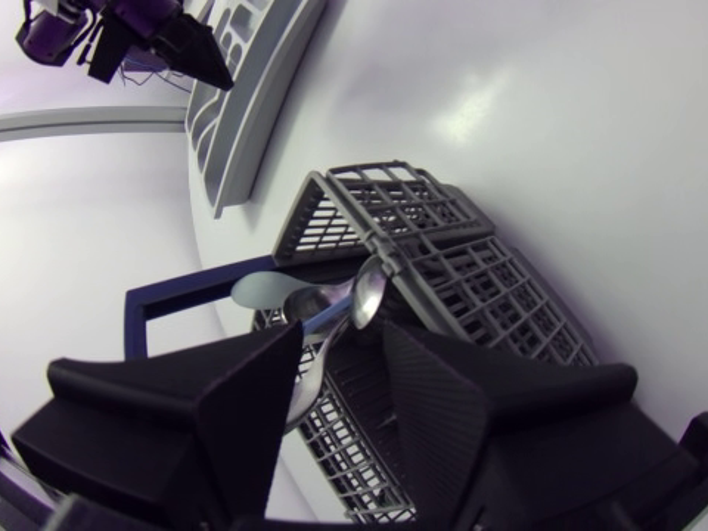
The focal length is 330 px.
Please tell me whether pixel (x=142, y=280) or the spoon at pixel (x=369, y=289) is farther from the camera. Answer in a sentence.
Pixel (x=142, y=280) is more distant.

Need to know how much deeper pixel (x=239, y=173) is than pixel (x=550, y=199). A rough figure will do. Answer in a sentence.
Pixel (x=239, y=173) is 25 cm farther back.

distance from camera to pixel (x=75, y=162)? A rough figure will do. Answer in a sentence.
The depth is 77 cm.

